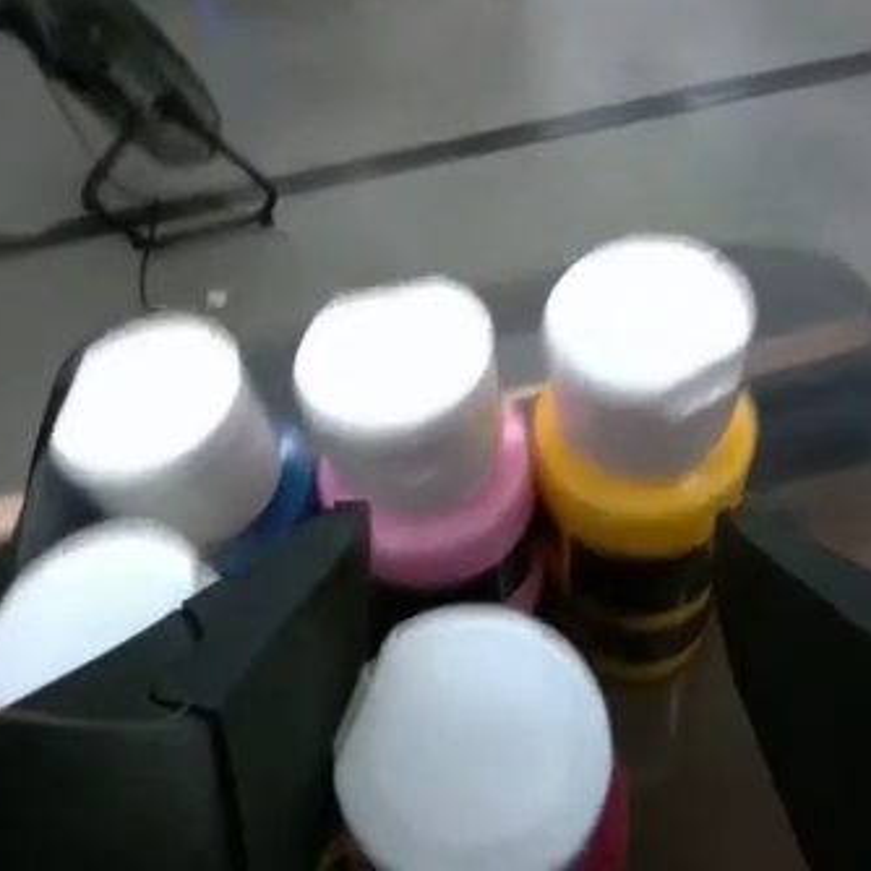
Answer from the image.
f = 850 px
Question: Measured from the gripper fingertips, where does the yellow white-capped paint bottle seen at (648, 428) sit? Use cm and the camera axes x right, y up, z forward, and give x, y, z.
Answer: (1.3, 1.7, -0.3)

